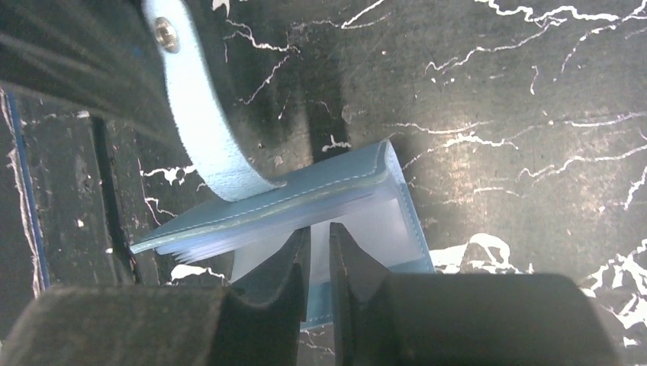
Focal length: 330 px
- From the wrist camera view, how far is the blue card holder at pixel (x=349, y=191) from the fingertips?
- The gap from the gripper tips to the blue card holder at pixel (x=349, y=191) is around 2 in.
